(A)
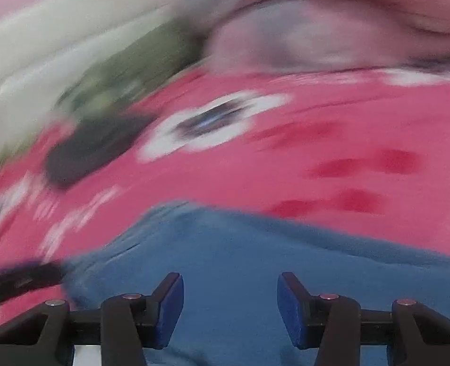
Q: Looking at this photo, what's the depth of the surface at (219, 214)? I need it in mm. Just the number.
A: 326
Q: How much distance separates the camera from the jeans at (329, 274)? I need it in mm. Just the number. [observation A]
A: 235
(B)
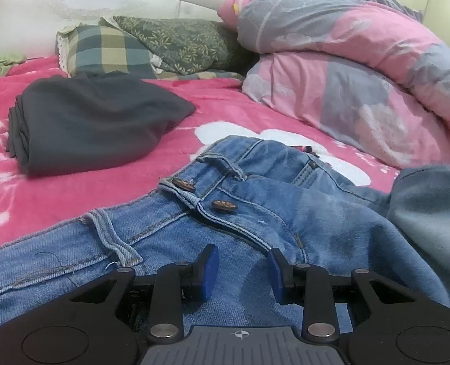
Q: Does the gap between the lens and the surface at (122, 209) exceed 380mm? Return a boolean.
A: False
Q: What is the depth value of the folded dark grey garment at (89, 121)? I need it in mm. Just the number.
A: 235
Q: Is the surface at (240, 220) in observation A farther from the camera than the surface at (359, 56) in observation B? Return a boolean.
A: False
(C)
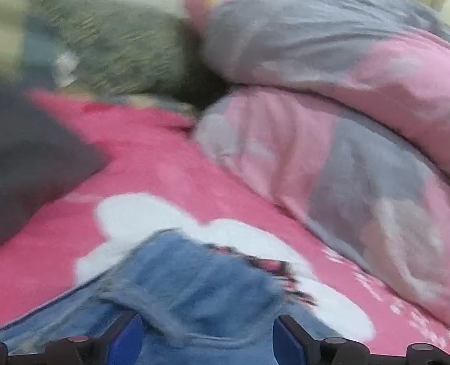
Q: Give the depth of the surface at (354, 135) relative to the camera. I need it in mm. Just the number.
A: 491
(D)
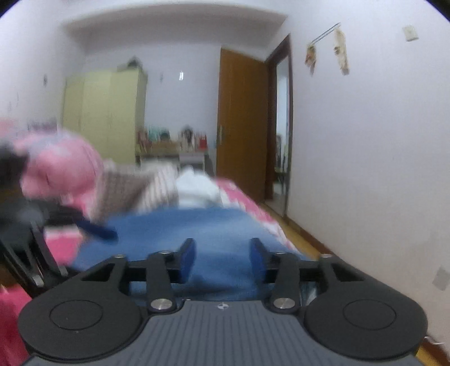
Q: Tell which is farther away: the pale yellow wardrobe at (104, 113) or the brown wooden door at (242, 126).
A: brown wooden door
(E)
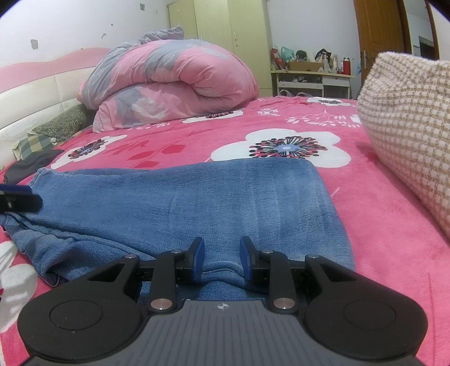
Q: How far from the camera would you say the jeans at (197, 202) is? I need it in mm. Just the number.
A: 200
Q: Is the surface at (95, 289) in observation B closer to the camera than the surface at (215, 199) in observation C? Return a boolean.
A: True
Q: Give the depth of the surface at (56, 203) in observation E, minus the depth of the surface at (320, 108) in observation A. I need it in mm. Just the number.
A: -325
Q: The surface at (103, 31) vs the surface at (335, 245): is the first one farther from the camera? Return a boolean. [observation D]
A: True
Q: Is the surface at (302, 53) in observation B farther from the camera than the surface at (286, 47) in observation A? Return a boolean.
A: False
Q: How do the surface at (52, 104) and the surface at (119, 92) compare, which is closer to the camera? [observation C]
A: surface at (52, 104)
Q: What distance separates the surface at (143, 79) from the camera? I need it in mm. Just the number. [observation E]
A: 659
